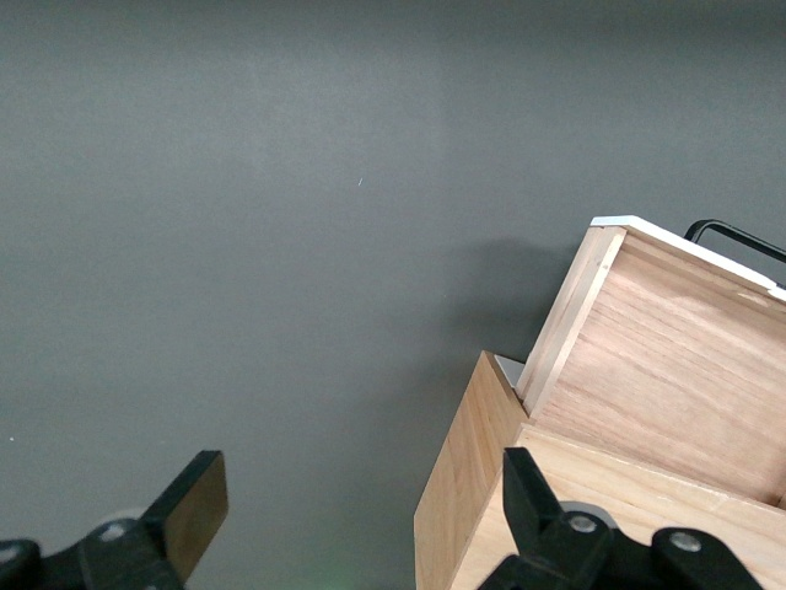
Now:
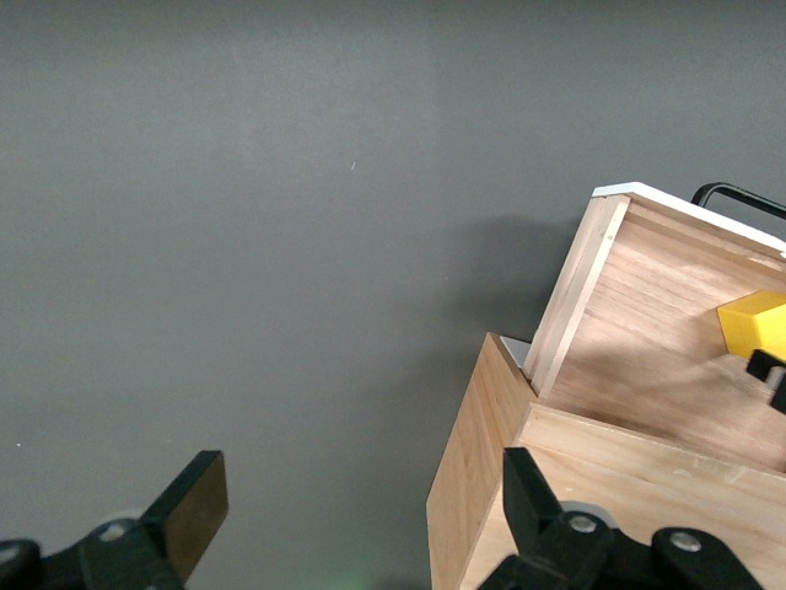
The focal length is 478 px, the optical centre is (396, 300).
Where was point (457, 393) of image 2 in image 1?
[450, 409]
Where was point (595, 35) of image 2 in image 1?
[599, 69]
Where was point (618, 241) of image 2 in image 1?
[613, 270]
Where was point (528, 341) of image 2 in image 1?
[522, 361]
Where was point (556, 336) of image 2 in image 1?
[550, 358]
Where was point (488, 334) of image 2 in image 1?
[483, 353]
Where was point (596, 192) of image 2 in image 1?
[594, 221]
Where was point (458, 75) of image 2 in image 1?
[466, 101]
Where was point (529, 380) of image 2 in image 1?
[522, 400]
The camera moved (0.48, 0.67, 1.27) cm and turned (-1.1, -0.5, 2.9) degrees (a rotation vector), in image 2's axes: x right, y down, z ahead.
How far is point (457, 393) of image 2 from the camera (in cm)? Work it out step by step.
Same point in image 1: (450, 409)
Lens distortion: small
Without the rotation = (450, 409) rotated by (1.1, 0.5, -2.9) degrees = (459, 397)
Shift in y = 397 - 393 = 4 px, too small to triangulate
Estimated depth: about 60.9 cm
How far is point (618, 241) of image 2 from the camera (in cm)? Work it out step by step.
Same point in image 1: (613, 270)
Lens distortion: small
Without the rotation = (613, 270) rotated by (1.1, 0.5, -2.9) degrees = (616, 250)
Shift in y = 250 - 241 = 9 px, too small to triangulate
Estimated depth: about 45.3 cm
